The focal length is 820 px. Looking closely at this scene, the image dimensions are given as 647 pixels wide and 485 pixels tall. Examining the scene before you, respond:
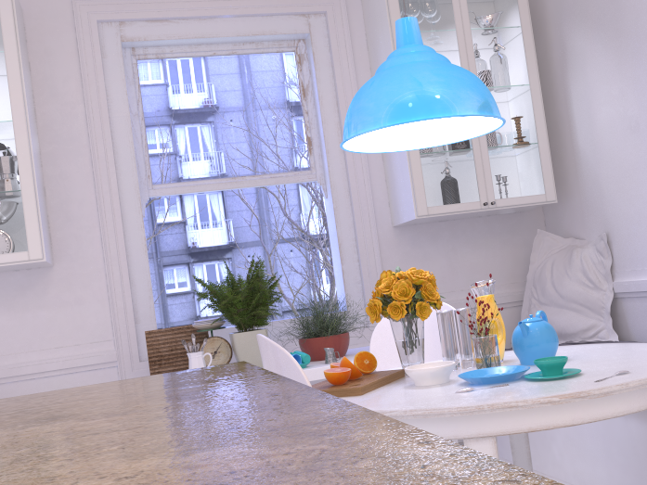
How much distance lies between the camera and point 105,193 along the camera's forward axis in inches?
168

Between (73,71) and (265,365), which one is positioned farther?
(73,71)

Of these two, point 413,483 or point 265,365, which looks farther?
point 265,365

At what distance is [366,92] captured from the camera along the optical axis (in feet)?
8.78

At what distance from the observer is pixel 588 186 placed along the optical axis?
4327mm

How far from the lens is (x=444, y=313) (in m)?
2.57

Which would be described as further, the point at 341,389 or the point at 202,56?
the point at 202,56

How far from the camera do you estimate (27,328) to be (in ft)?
13.5

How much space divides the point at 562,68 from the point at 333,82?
125 cm

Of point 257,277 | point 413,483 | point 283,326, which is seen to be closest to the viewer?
point 413,483

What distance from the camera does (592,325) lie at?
4170 mm

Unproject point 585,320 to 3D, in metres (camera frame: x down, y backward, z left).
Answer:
(0.40, -4.20, -1.35)

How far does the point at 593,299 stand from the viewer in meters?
4.20

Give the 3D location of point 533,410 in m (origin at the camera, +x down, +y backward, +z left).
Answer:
(0.38, -1.84, -0.48)

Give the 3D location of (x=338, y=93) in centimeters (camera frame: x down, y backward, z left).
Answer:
(-83, -459, -8)

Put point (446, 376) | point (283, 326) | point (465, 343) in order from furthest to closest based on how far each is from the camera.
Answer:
point (283, 326)
point (465, 343)
point (446, 376)

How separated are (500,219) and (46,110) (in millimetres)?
2538

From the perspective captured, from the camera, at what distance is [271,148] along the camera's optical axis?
4.63 metres

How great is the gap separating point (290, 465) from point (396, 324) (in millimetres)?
2168

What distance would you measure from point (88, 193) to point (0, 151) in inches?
21.7

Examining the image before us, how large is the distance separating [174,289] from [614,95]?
4.69m

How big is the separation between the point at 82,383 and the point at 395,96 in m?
2.42

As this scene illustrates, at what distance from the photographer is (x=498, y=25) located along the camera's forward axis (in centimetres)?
442
